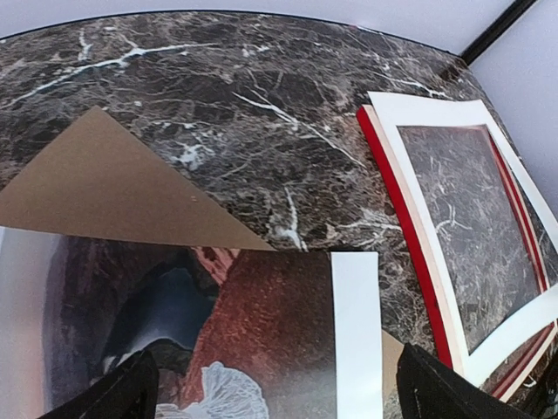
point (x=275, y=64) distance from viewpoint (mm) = 351
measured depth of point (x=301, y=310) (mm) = 244
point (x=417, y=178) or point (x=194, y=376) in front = point (x=194, y=376)
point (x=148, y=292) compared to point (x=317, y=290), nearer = point (x=148, y=292)
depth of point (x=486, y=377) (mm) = 282
